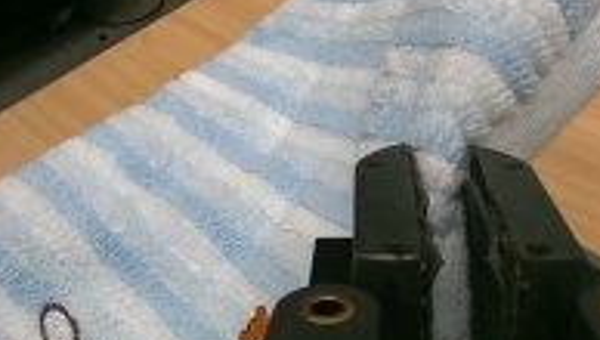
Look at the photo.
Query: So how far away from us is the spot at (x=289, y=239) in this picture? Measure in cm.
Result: Around 13.5 cm.
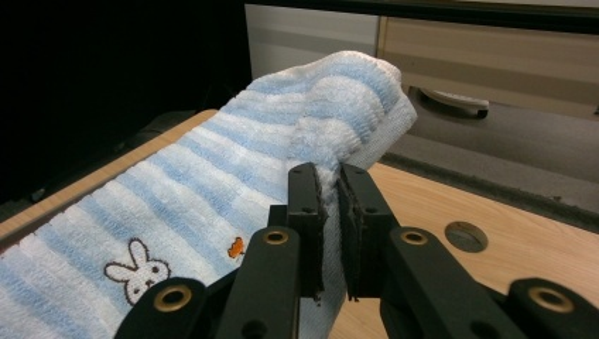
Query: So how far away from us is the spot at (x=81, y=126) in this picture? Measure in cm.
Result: Around 138.4 cm.
